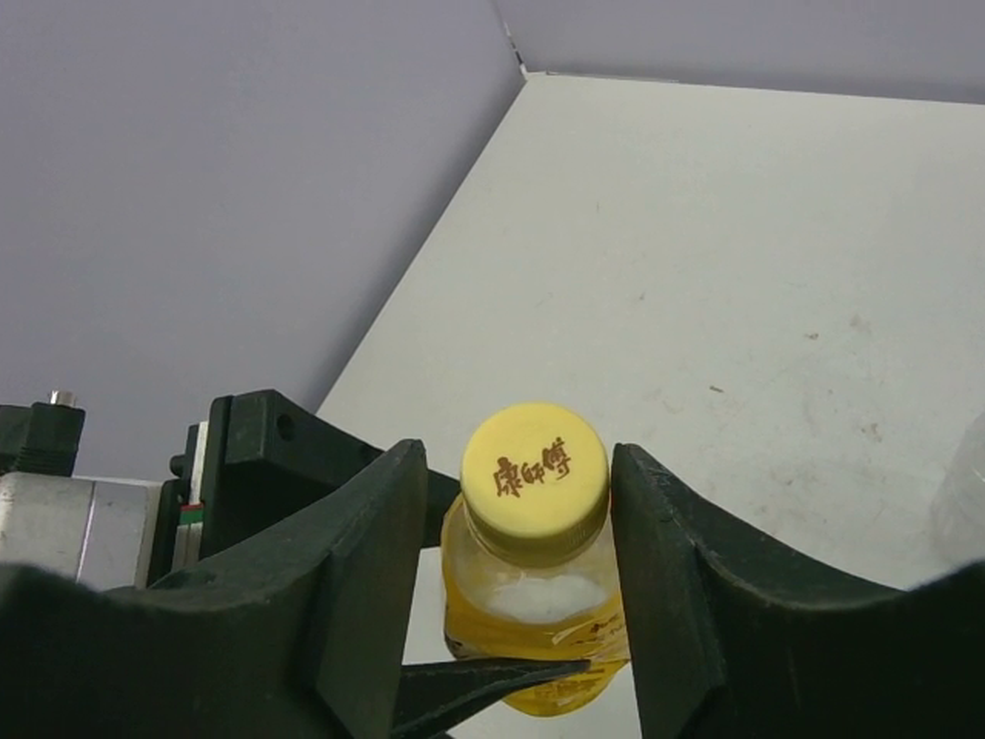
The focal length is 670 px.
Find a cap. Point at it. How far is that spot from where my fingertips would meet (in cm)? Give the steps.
Where the fingertips would meet: at (515, 450), depth ≈ 14.9 cm
Cap: at (536, 496), depth ≈ 12.9 cm
Forward = object depth - fingertip depth = 12.9 - 14.9 = -2.0 cm
Right of the fingertips ≈ 0.4 cm
Down from the fingertips ≈ 0.6 cm
Straight-line distance = √(forward² + right² + down²) = √((-2.0)² + 0.4² + 0.6²) = 2.1 cm
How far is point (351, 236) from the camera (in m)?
0.72
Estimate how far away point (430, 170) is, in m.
0.79
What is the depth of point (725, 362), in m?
0.59
